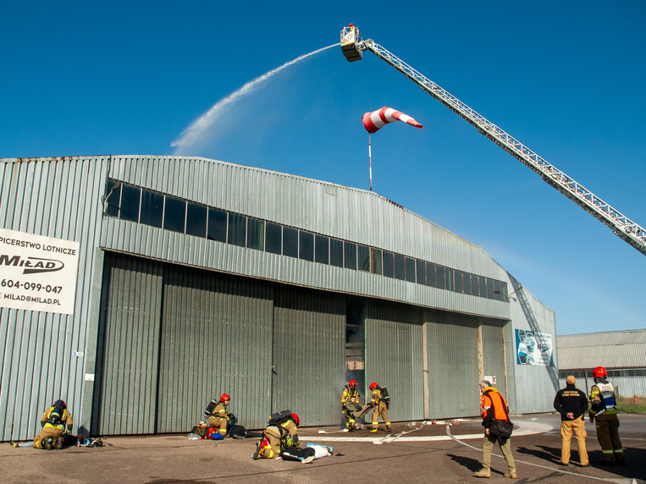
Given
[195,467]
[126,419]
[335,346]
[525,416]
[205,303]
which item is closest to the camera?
[195,467]

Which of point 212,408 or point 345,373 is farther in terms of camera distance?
point 345,373

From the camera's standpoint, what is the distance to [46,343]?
1463 centimetres

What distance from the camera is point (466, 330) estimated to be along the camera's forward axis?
30859 millimetres

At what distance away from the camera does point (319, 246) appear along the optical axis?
896 inches

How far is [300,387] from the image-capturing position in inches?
860

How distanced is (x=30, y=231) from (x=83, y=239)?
1.41 metres

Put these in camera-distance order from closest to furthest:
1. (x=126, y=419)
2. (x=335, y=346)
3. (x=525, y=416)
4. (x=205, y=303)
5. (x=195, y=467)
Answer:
(x=195, y=467) < (x=126, y=419) < (x=205, y=303) < (x=335, y=346) < (x=525, y=416)

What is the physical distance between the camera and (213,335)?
62.5ft

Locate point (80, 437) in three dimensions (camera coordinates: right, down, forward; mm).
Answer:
(-6337, 5131, 13861)

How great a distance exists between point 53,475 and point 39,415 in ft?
18.3

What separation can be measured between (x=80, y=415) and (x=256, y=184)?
1027 cm

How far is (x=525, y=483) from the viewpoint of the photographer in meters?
9.16

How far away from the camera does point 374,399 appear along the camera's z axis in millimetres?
18621

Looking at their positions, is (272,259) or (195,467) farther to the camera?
(272,259)

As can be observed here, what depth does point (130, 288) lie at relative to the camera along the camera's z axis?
1693 centimetres

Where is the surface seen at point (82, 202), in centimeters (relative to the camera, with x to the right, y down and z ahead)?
(-719, -118, 1583)

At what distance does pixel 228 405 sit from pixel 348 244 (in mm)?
9302

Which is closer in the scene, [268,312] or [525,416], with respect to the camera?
[268,312]

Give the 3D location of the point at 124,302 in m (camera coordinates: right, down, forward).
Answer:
(-6.26, 1.91, 16.71)

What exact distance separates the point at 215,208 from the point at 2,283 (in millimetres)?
7285

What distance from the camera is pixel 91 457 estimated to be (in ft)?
37.9

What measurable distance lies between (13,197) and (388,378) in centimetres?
1763
